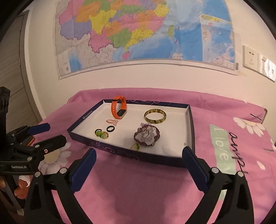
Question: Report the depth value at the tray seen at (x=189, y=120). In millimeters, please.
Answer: around 240 mm

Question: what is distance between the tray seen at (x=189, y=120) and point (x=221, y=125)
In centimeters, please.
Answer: around 10.3 cm

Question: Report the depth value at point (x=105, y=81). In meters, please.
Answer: around 0.439 m

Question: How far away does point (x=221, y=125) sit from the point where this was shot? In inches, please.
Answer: around 8.8 in

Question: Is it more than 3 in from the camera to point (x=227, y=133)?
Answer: yes

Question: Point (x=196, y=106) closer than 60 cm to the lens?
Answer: yes

